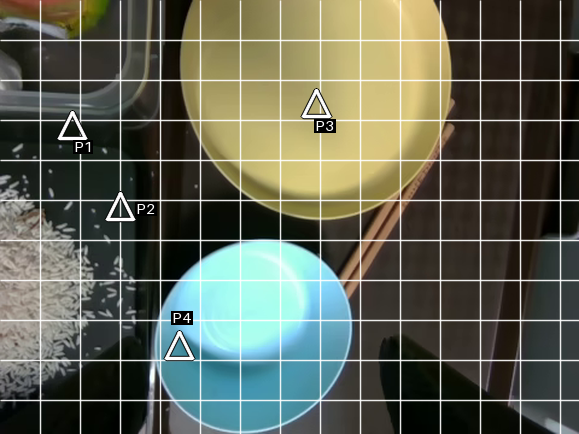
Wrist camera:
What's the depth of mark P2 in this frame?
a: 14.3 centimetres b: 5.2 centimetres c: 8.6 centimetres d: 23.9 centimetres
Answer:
d: 23.9 centimetres
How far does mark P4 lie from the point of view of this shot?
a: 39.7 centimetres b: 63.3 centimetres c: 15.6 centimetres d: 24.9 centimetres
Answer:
d: 24.9 centimetres
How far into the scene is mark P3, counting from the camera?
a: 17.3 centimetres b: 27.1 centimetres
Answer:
b: 27.1 centimetres
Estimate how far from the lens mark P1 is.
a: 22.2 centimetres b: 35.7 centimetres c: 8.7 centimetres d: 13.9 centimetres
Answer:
a: 22.2 centimetres
